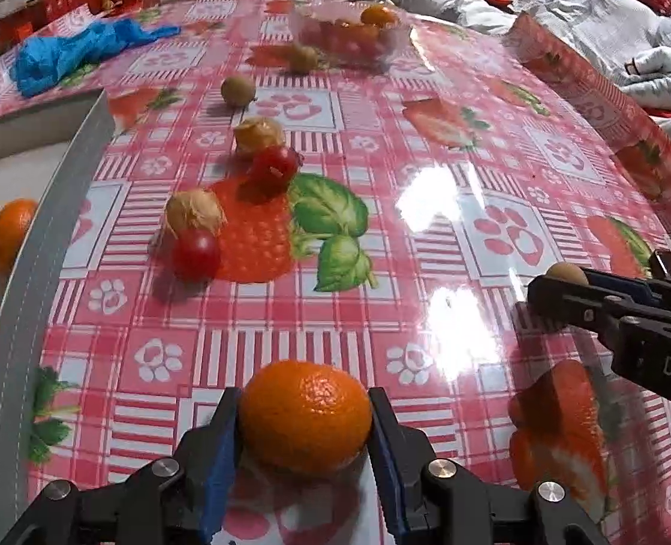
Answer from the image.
**the surface at (x=179, y=90) vs the surface at (x=439, y=54), which is further away
a) the surface at (x=439, y=54)
b) the surface at (x=179, y=90)**
a) the surface at (x=439, y=54)

**the surface at (x=280, y=294) vs the surface at (x=192, y=112), which is further away
a) the surface at (x=280, y=294)
b) the surface at (x=192, y=112)**
b) the surface at (x=192, y=112)

**the surface at (x=332, y=544) vs the surface at (x=184, y=138), which is further away
a) the surface at (x=184, y=138)
b) the surface at (x=332, y=544)**
a) the surface at (x=184, y=138)

**What's the distance to the surface at (x=312, y=357) from the camera position?
a) 13.7cm
b) 8.9cm**
a) 13.7cm

**Please determine how far apart the surface at (x=312, y=357) and the surface at (x=280, y=294) are.
a) 2.1cm
b) 3.1cm**
b) 3.1cm

**Let me check the distance from the surface at (x=332, y=544) to the surface at (x=179, y=90).
a) 4.0cm
b) 15.9cm
c) 8.0cm
d) 31.6cm**
d) 31.6cm

